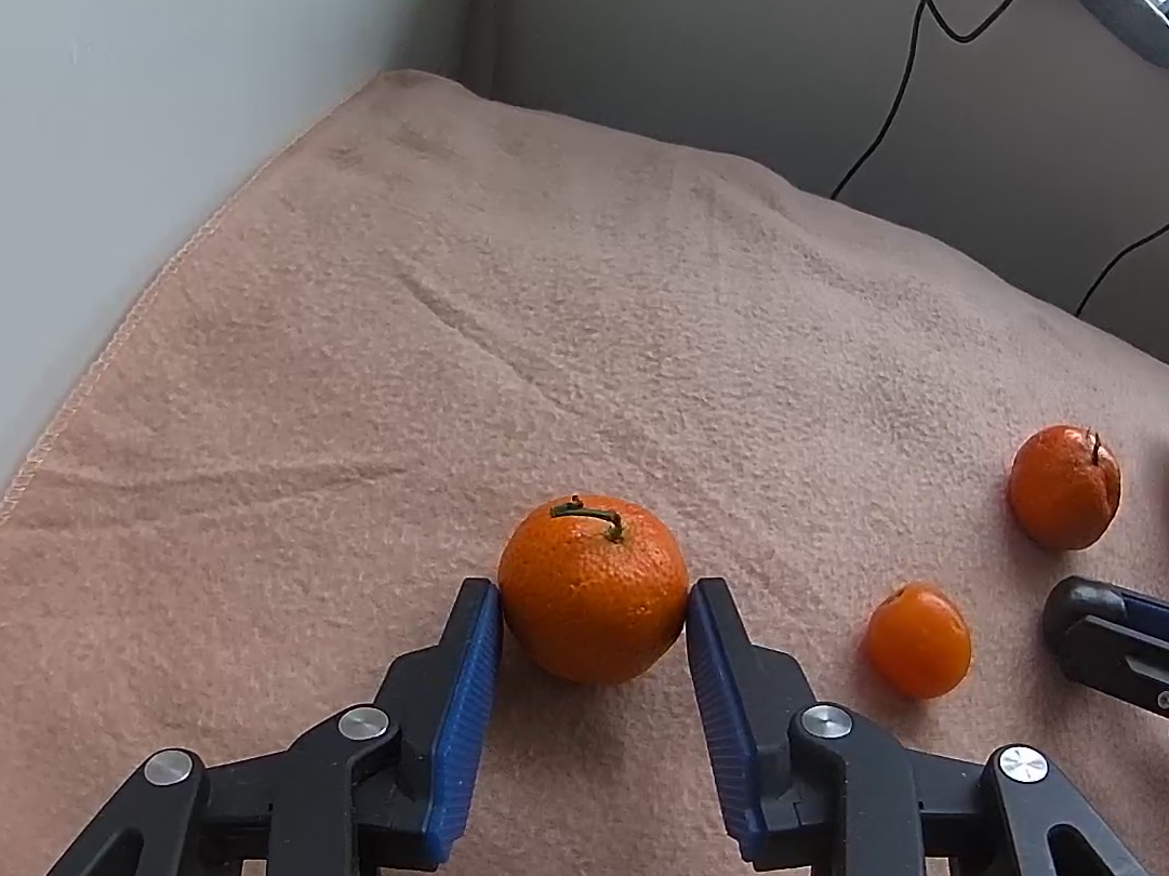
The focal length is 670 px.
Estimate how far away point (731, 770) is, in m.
0.08
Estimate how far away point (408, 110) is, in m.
0.24
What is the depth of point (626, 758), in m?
0.12
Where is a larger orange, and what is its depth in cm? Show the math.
Position in the image: (593, 573)
Edges: (593, 495), (593, 684)
Size in the image = 684 - 495 = 189 px
Actual size ~ 3.4 cm
Distance = focal length * actual size / size in the image = 670 * 3.4 / 189 = 12.1 cm
